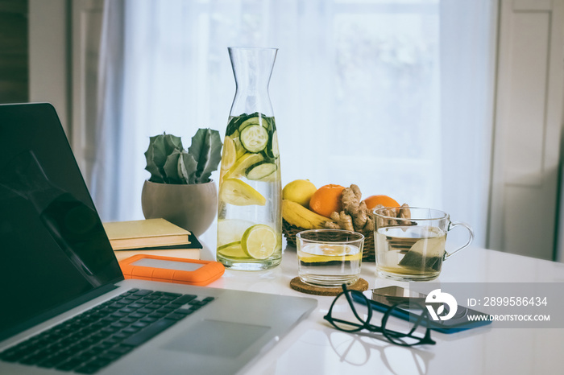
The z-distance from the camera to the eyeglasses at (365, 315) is 92.4 cm.
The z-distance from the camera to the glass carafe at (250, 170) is 105.9 cm.
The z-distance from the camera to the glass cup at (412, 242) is 102.4 cm.
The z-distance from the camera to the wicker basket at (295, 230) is 118.5 cm.
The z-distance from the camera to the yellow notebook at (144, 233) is 110.2 cm.
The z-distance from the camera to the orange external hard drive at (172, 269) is 101.2 cm.
